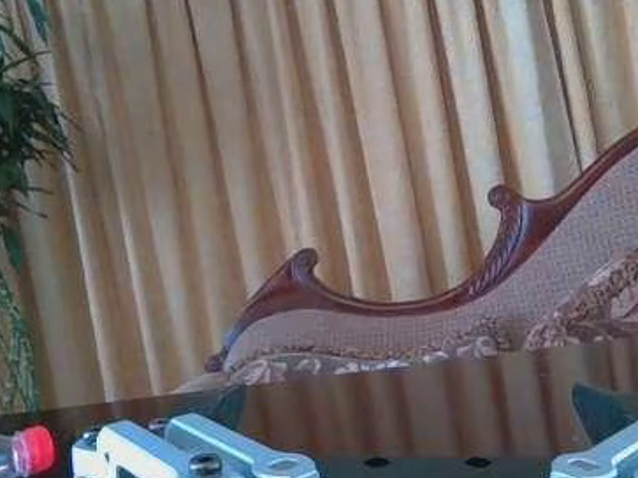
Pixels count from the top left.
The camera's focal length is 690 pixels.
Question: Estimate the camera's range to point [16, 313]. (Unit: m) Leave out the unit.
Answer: 2.189

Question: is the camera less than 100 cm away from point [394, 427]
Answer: Yes

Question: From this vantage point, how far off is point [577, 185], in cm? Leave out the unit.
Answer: 173.2

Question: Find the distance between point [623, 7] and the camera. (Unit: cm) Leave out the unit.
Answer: 218.2

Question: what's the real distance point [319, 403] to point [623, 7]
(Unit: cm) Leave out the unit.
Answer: 209.7

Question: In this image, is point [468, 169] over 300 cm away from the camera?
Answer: No

